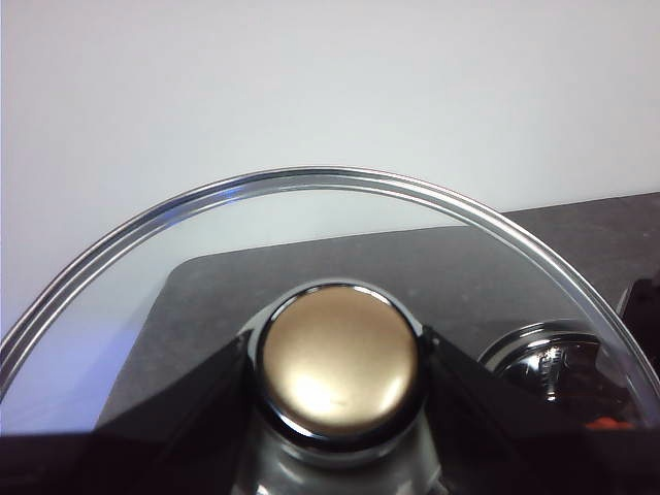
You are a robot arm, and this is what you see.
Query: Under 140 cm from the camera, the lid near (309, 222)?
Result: Yes
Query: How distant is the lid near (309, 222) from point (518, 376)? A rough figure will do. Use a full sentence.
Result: The distance of point (518, 376) from the lid near (309, 222) is about 54 cm.
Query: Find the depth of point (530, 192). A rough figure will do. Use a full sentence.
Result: Point (530, 192) is at a depth of 88 cm.
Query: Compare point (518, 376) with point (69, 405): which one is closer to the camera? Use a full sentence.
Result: Looking at point (518, 376) and point (69, 405), what sits nearer the lens is point (518, 376).
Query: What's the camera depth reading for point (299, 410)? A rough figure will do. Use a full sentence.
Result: Along the camera's viewing axis, point (299, 410) is 10 cm out.
